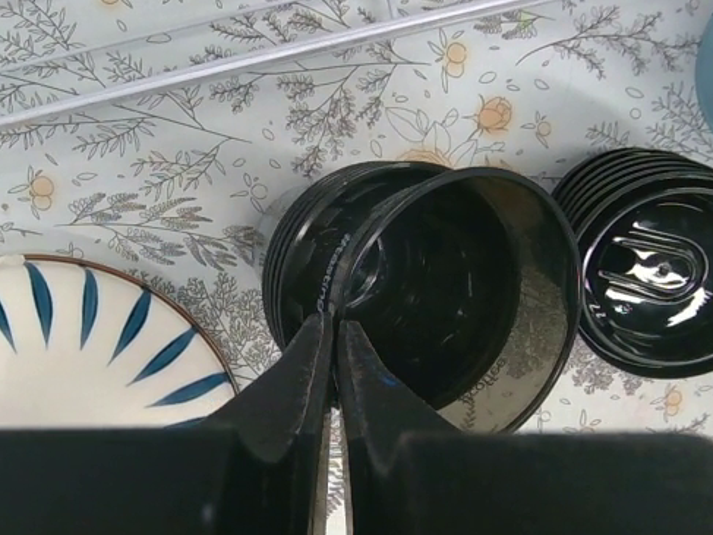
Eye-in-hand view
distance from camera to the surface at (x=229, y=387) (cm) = 30
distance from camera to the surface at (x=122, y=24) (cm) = 27
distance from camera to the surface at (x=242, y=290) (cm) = 30
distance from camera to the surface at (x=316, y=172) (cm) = 30
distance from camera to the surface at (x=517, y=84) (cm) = 31
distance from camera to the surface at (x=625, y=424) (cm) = 36
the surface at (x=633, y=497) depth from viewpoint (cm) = 3
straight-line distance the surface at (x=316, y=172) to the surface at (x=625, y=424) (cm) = 25
